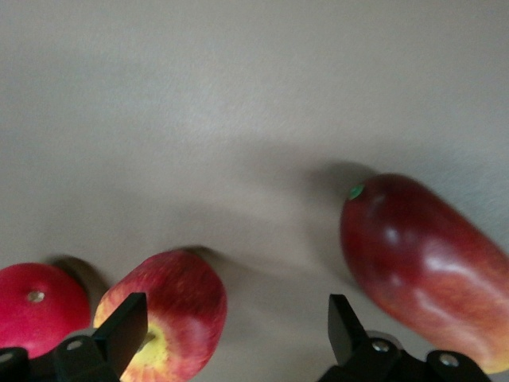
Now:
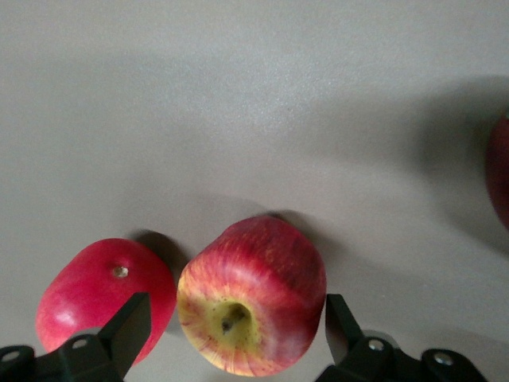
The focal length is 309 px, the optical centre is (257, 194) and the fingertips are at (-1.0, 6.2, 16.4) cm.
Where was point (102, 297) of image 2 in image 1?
[15, 321]
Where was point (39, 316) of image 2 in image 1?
out of view
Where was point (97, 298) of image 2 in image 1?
[9, 322]
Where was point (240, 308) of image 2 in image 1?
[152, 330]
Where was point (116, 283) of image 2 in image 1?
[30, 308]
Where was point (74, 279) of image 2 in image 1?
out of view
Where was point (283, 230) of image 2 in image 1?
[194, 264]
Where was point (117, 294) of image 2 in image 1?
[30, 319]
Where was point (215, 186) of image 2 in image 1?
[138, 220]
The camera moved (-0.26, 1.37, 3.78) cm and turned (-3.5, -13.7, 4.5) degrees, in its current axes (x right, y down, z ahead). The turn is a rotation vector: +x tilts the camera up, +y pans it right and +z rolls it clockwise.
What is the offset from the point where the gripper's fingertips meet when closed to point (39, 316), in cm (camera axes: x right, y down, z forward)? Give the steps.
In image 1: out of view, so can't triangulate
Estimated depth ≈ 16.4 cm
Right of the camera = (x - centre x) · depth / focal length = (39 - 257) · 16.4 / 309 = -11.6 cm
Down from the camera = (y - centre y) · depth / focal length = (316 - 194) · 16.4 / 309 = 6.5 cm
Offset = (right, down, depth) - fingertips = (-11.6, 6.5, 16.4) - (-1.0, 6.2, 16.4) = (-10.6, 0.3, 0.0) cm
Would the fingertips close on that exact spot? no
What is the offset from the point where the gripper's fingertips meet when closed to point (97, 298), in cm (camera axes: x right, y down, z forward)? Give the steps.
In image 1: (9, 322)
Lens distortion: small
Corrected for the turn = (9, 322) rotated by (3.5, 13.7, -4.5) degrees = (124, 298)
Parallax in x = 124 - 97 = 27 px
Pixels from centre = 124 - 257 = -133 px
Depth = (focal length · move right - pixels from centre · move ahead) / parallax = (309 · (-0.26) - (-133) · 3.78) / 27 = (-80.34 - (-502.74)) / 27 = 422.4 / 27 = 15.6 cm
Right of the camera = (x - centre x) · depth / focal length = (97 - 257) · 15.6 / 309 = -8.1 cm
Down from the camera = (y - centre y) · depth / focal length = (298 - 194) · 15.6 / 309 = 5.3 cm
Offset = (right, down, depth) - fingertips = (-8.1, 5.3, 15.6) - (-1.0, 6.2, 16.4) = (-7.1, -0.9, -0.8) cm
Would the fingertips close on that exact spot? no
